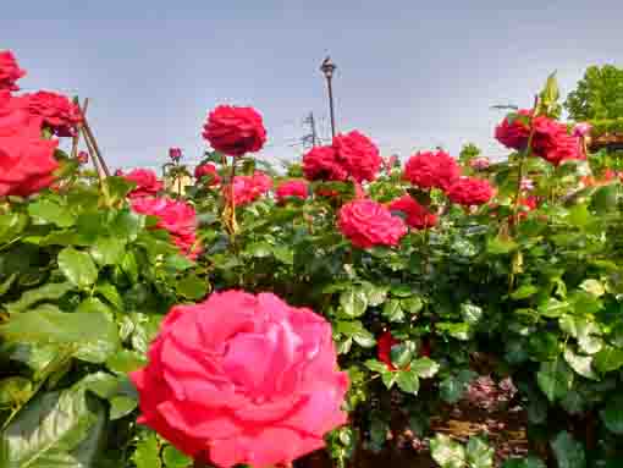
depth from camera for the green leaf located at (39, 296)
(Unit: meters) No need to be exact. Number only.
0.62
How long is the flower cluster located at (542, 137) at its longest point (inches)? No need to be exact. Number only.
6
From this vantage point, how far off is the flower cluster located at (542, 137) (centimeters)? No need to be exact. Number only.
108
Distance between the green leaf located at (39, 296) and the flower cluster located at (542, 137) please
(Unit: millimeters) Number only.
825
